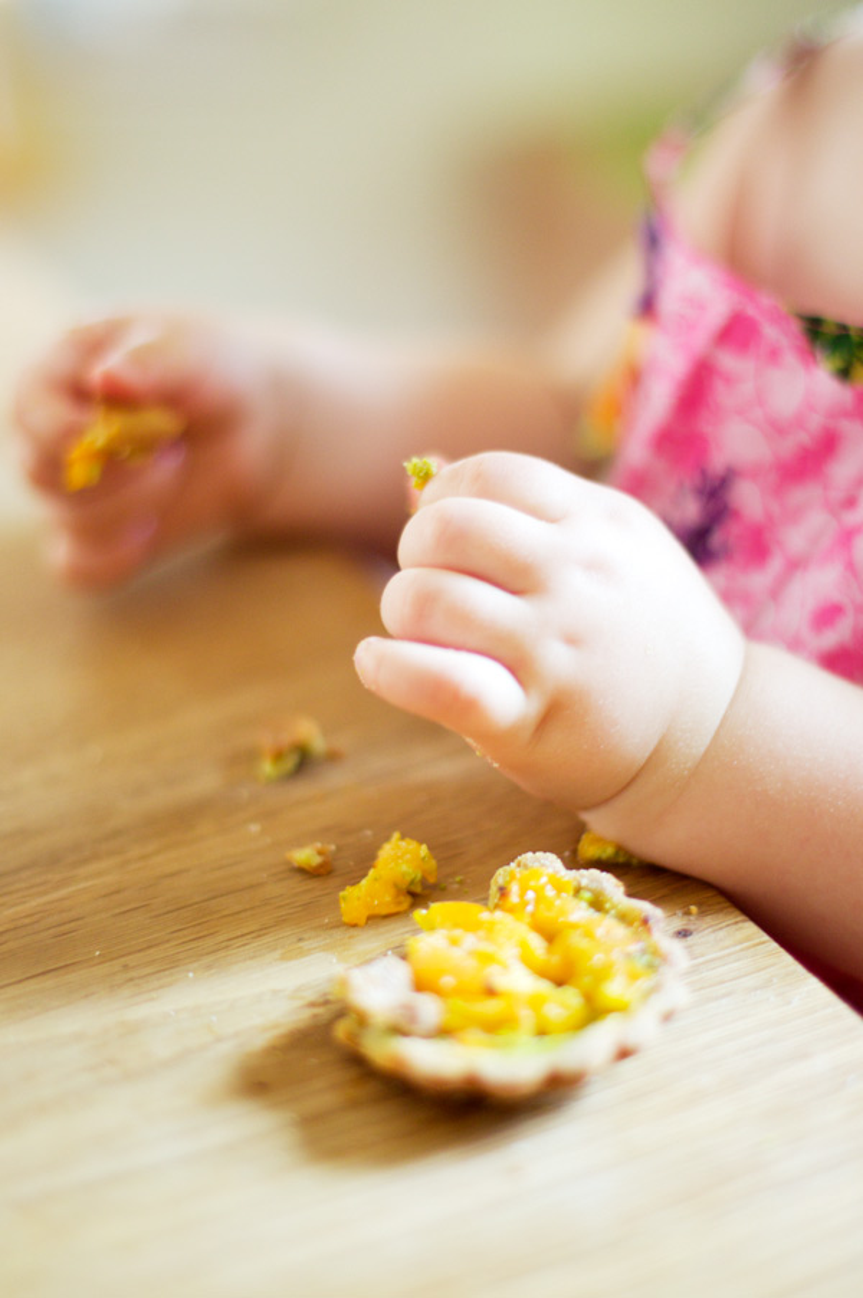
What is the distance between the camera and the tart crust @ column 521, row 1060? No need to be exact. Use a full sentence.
The camera sees the tart crust @ column 521, row 1060 at a depth of 246 mm.
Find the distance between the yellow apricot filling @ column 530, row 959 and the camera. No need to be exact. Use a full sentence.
The photo places the yellow apricot filling @ column 530, row 959 at a depth of 267 mm.
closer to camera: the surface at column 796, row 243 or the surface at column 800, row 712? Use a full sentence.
Comparing the surface at column 796, row 243 with the surface at column 800, row 712, the nearer to the camera is the surface at column 800, row 712.
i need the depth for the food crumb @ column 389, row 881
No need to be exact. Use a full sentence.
The depth of the food crumb @ column 389, row 881 is 296 mm.
